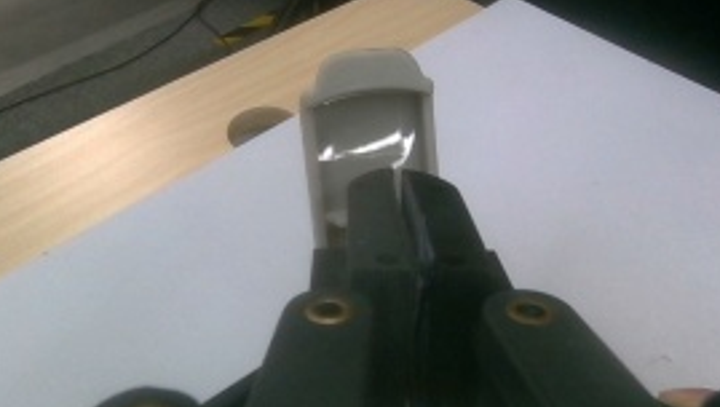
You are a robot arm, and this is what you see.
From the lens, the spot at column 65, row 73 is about 146.5 cm away.
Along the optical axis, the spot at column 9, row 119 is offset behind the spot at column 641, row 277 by 104.1 cm.
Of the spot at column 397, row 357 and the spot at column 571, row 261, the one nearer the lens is the spot at column 397, row 357.
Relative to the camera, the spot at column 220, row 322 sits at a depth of 26.5 cm.
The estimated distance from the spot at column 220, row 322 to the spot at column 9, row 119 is 135.0 cm.
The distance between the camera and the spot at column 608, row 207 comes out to 33.2 cm.
